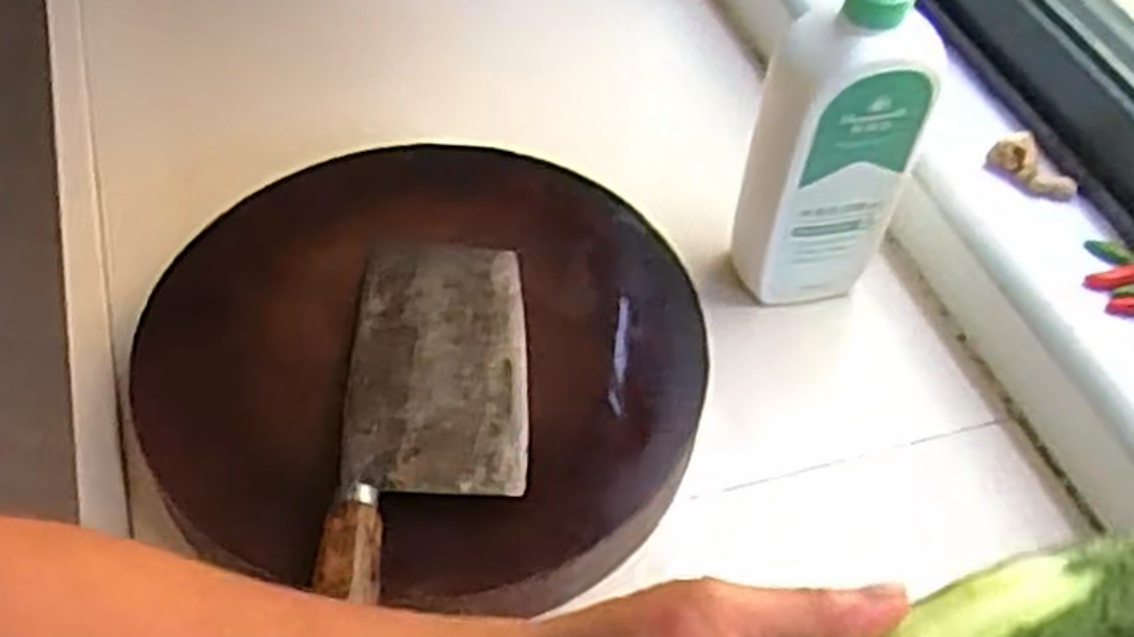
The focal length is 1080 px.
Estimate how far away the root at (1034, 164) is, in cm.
70.5
